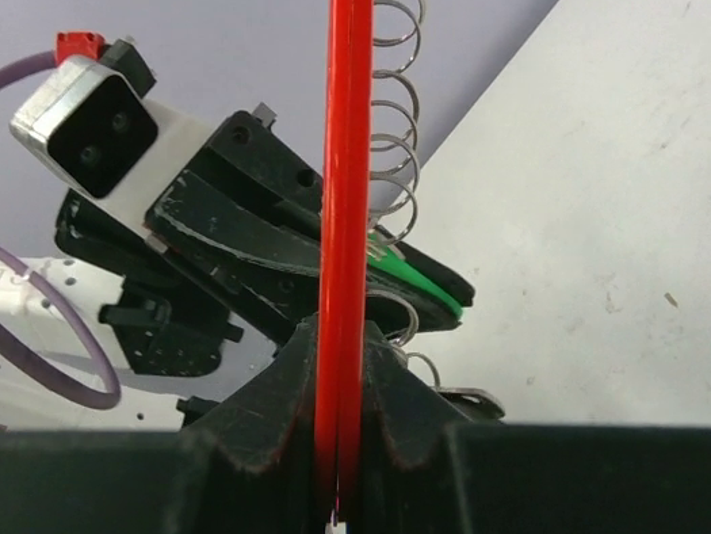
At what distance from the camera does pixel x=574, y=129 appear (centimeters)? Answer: 50.8cm
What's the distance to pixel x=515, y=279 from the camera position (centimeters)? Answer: 48.2cm
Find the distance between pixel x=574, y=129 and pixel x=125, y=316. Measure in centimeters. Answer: 39.3cm
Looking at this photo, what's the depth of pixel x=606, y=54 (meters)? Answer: 0.518m
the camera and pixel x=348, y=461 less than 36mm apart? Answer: No
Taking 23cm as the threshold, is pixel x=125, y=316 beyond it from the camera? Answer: Yes
